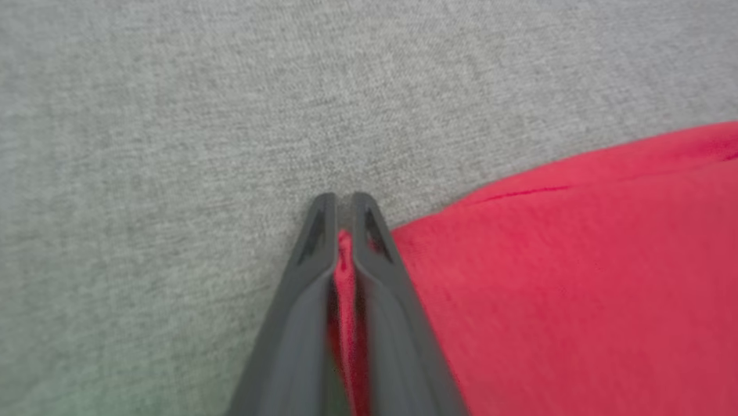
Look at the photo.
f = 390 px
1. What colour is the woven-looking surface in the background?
The woven-looking background surface is grey.
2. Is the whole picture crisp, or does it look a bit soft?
A bit soft and blurry
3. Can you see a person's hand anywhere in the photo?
No, no hand visible
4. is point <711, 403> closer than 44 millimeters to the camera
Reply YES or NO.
NO
